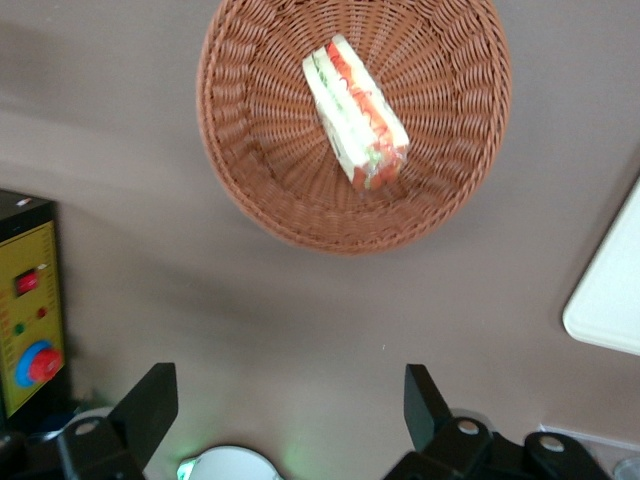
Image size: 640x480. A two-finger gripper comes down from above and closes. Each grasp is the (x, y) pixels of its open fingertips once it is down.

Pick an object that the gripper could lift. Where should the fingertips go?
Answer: [[320, 149], [409, 98]]

